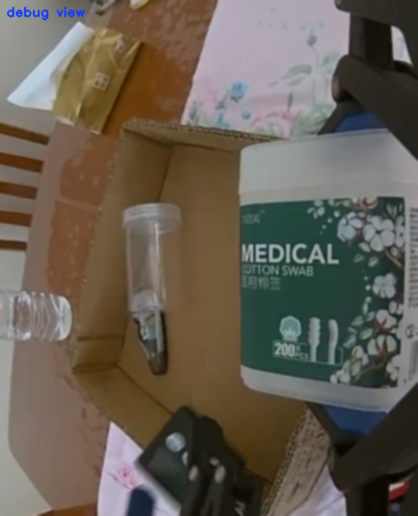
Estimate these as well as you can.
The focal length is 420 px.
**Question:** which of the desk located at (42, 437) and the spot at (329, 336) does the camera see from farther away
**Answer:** The desk located at (42, 437)

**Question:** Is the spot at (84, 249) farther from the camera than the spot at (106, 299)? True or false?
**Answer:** True

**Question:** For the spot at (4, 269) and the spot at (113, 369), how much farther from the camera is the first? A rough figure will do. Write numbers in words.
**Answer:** Eight hundred fifteen millimetres

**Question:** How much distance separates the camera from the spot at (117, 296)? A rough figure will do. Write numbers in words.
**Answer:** Four hundred ten millimetres

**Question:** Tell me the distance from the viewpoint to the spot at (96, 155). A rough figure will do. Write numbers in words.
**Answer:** Five hundred eighteen millimetres

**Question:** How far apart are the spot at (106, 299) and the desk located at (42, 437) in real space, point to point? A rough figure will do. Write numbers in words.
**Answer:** Three hundred thirty-seven millimetres

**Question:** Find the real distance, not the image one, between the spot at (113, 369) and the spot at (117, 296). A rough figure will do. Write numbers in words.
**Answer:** Eighty millimetres

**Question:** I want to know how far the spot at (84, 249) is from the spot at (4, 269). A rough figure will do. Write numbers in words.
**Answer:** Eight hundred seventy-eight millimetres

